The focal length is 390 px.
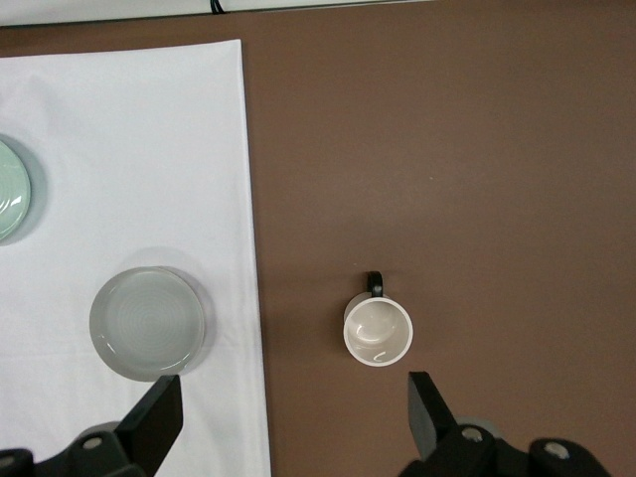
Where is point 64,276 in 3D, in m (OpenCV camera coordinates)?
(-0.417, 0.060, 0.620)

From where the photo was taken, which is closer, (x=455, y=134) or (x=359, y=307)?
(x=359, y=307)

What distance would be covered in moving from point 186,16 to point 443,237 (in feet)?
1.742

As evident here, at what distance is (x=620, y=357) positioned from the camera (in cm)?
59.5

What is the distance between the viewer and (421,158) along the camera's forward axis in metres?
0.594

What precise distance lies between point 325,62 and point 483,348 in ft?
1.677

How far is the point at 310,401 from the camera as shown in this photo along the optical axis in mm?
615

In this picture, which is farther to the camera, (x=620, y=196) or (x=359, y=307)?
(x=620, y=196)

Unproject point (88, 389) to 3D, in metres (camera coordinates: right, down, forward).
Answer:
(-0.380, 0.244, 0.625)

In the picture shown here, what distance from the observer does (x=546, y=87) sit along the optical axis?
58.4cm

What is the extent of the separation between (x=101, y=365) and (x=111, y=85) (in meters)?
0.451

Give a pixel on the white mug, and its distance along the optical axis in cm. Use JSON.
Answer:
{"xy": [378, 331], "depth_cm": 60.1}

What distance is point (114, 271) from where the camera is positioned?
617 mm

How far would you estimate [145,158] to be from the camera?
60.9 cm

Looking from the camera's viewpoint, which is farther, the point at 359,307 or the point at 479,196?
the point at 479,196

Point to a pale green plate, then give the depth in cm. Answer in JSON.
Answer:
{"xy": [8, 190], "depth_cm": 60.9}

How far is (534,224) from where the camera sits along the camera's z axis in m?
0.592

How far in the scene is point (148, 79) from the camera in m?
0.604

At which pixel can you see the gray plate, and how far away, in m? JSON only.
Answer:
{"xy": [147, 322], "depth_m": 0.612}

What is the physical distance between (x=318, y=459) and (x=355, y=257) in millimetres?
333
